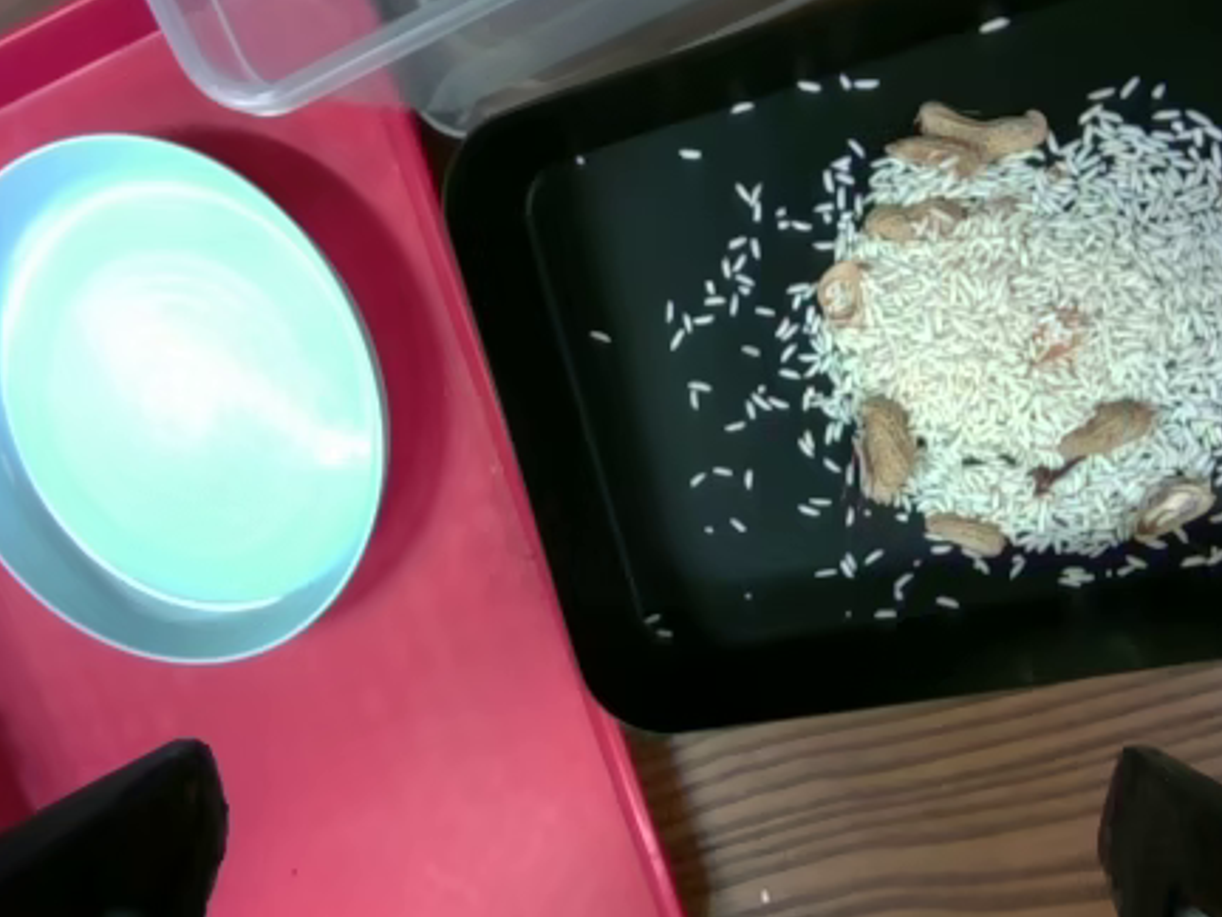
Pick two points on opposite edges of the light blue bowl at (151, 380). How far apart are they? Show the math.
Actual size ≈ 18.5 cm
Edge pixels: (12, 162), (294, 633)
Size in pixels = sqrt((294 - 12)^2 + (633 - 162)^2) = 549 px
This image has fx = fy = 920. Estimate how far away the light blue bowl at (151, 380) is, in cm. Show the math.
Depth = focal length * actual size / size in pixels = 920 * 18.5 / 549 = 31.0 cm
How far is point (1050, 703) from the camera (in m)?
0.293
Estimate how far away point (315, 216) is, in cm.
30.7
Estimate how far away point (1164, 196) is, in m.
0.249
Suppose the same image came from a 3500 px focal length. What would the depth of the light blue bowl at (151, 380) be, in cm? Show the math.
Depth = focal length * actual size / size in pixels = 3500 * 18.5 / 549 = 117.9 cm
